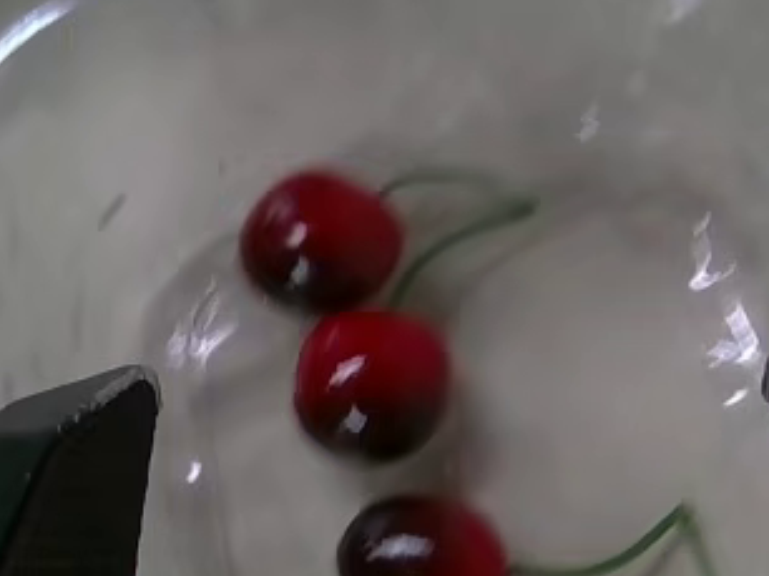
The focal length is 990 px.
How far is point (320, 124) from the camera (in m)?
0.225
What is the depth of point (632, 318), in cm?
20.7
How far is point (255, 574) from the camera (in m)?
0.193
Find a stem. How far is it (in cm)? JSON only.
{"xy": [549, 574], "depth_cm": 19.1}
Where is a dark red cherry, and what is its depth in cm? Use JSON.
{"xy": [370, 368], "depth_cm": 17.9}
